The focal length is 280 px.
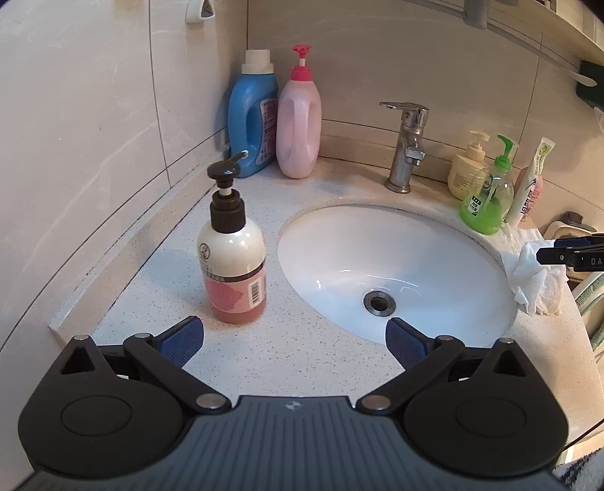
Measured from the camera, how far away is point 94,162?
0.732ft

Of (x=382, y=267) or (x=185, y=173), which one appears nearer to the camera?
(x=185, y=173)

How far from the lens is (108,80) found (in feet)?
0.66

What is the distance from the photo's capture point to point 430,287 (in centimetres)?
49.6

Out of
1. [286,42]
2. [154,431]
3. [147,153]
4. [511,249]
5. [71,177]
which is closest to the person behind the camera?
[154,431]

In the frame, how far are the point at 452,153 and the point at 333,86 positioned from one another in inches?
11.37

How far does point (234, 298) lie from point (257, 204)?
0.23 meters

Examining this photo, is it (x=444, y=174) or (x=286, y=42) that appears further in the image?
(x=444, y=174)

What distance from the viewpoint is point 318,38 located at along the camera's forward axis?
0.43 meters

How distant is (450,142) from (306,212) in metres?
0.36

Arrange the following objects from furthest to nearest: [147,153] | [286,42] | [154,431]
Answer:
[286,42], [147,153], [154,431]

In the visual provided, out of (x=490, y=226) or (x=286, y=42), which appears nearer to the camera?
(x=490, y=226)

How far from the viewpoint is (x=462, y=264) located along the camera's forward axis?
1.463ft

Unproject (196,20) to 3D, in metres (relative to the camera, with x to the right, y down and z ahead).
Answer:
(-0.138, -0.321, 0.275)

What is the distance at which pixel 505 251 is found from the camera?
386 millimetres

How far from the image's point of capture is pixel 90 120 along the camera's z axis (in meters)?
0.20

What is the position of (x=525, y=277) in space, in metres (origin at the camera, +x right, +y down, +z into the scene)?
(0.329, 0.038, 0.300)

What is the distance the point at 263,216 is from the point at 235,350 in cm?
21.8

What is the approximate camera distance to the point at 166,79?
288 mm

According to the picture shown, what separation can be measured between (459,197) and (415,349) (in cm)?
50.1

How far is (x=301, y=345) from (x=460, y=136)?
52.6cm

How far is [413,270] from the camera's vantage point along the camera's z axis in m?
0.51

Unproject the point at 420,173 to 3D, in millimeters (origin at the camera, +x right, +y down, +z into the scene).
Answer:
(272, -167, 553)
